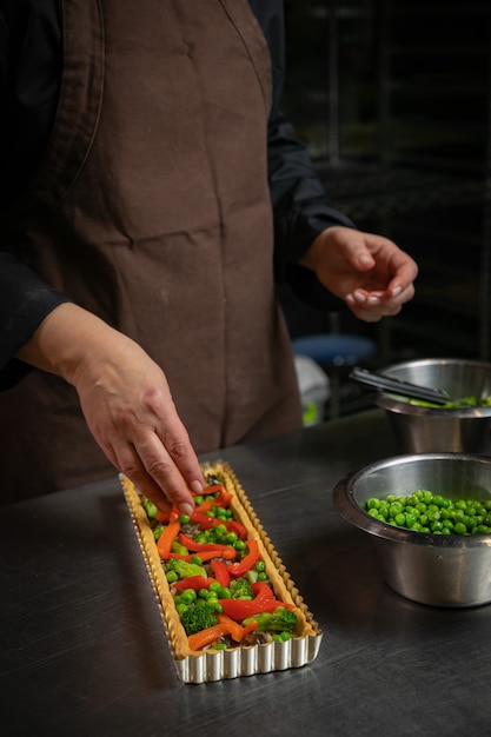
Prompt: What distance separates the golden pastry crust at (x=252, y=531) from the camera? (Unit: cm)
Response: Roughly 138 cm

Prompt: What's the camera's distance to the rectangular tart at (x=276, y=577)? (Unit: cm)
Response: Roughly 129 cm

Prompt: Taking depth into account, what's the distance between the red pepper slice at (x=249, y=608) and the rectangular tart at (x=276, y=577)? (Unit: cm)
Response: Roughly 6 cm

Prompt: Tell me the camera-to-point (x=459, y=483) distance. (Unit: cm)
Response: Roughly 138 cm

